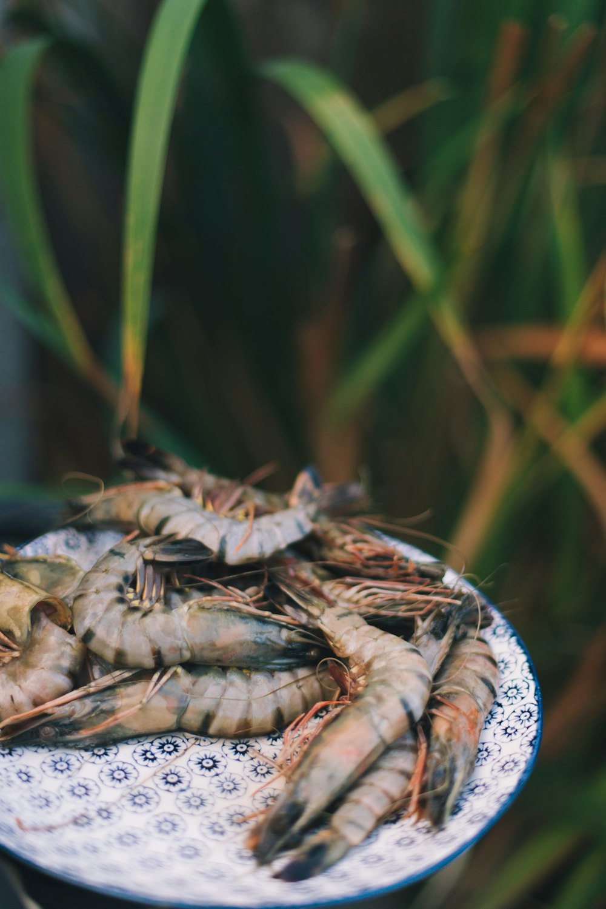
Is the raw shrimp seen at [356, 724] farther from the camera than the long narrow leaf seen at [363, 162]? (Y/N) Answer: N
Is the point at [468, 630] farther from the camera than the point at [203, 156]? (Y/N) Answer: N
Looking at this photo, what's the depth of the point at [275, 379]? Answer: ~30.4 inches
depth of the point at [258, 289] Answer: ~29.1 inches
dist the long narrow leaf seen at [363, 162] to the raw shrimp seen at [356, 724]? Answer: ~12.2 inches
distance from the point at [203, 156] to the point at [468, 630]? Answer: ~15.2 inches
What's the distance between the point at [275, 379] and the point at [258, 289]? Answer: ~2.8 inches
